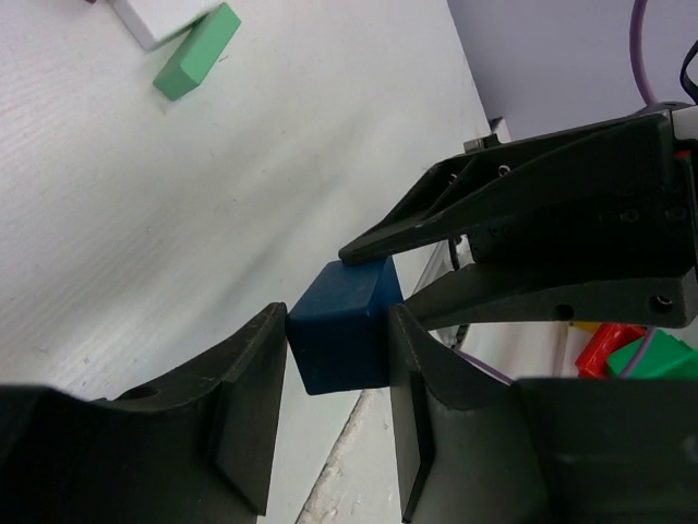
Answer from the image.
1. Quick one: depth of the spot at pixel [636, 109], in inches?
Estimated at 22.8 inches.
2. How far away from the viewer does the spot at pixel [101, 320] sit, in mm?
211 millimetres from the camera.
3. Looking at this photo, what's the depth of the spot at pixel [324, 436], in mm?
Estimated at 329 millimetres.
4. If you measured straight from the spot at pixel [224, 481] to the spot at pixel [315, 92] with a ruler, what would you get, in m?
Around 0.335 metres, point to point.
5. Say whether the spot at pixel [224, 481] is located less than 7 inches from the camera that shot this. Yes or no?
Yes.
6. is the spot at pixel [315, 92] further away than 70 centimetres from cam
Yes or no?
No.
